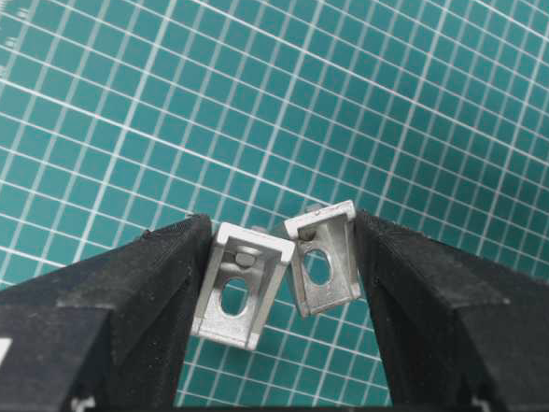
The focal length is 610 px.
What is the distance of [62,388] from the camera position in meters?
0.08

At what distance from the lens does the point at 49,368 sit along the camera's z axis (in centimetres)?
7.8

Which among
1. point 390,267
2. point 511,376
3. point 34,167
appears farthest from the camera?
point 34,167

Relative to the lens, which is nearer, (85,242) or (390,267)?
(390,267)

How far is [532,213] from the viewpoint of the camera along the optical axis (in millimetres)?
262

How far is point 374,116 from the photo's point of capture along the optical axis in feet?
0.77

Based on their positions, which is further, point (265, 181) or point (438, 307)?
point (265, 181)

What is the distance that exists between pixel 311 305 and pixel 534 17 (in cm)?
17.0

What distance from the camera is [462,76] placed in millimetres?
246

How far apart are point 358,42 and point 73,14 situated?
103 millimetres

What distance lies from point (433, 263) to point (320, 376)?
0.14m

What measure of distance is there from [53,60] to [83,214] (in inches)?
2.04

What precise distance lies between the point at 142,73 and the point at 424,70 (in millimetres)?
110

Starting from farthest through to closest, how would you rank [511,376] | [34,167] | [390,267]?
1. [34,167]
2. [390,267]
3. [511,376]

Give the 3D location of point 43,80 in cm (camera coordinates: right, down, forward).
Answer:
(-7.6, -4.1, 19.9)

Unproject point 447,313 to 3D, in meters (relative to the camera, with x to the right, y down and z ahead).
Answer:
(0.025, 0.016, 0.088)

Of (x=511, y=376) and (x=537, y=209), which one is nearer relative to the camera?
(x=511, y=376)

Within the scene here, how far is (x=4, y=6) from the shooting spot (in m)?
0.19

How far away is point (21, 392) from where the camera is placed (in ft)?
0.26

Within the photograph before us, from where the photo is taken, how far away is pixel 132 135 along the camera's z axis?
20.9 cm

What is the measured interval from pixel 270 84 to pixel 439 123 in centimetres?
7.2

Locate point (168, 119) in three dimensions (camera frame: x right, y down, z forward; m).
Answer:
(-0.037, -0.030, 0.212)

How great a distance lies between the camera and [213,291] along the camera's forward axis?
0.16m
